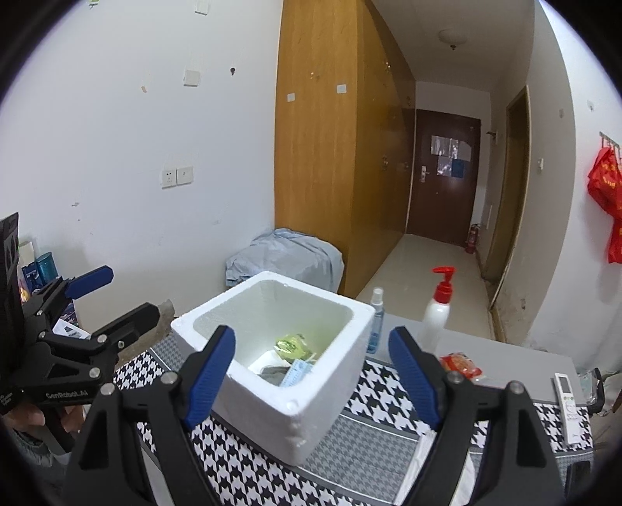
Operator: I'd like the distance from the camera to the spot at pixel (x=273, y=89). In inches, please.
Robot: 50.4 in
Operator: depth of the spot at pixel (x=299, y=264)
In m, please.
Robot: 1.307 m
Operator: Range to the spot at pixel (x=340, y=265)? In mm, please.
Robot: 1484 mm
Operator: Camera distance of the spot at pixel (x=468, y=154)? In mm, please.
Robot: 2672 mm
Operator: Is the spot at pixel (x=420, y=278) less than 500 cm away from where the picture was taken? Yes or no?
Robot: Yes
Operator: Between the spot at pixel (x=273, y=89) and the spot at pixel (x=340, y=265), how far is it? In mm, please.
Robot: 1282 mm
